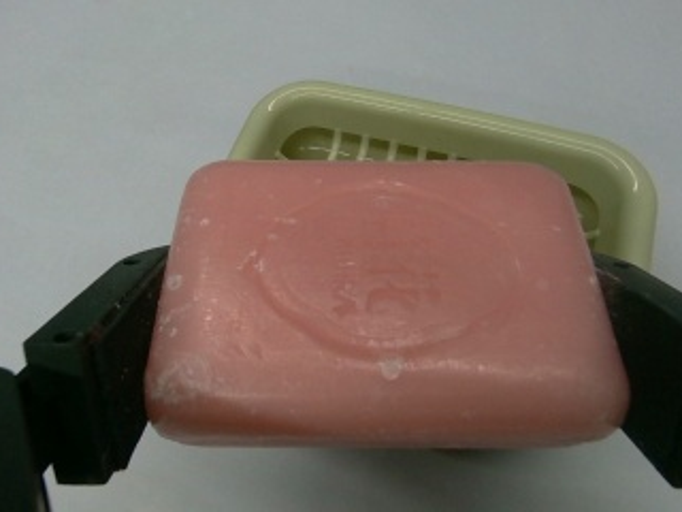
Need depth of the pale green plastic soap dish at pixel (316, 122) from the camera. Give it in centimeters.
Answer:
The pale green plastic soap dish at pixel (316, 122) sits about 15.9 centimeters away.
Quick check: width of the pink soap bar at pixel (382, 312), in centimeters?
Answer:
About 4.8 centimeters, judging by the image.
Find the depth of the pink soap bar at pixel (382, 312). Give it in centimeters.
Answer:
7.2 centimeters from the camera.
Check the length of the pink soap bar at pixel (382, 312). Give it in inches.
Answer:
2.8 inches, roughly.
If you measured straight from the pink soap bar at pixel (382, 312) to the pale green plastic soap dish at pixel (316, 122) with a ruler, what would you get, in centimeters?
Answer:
They're about 10.4 centimeters apart.
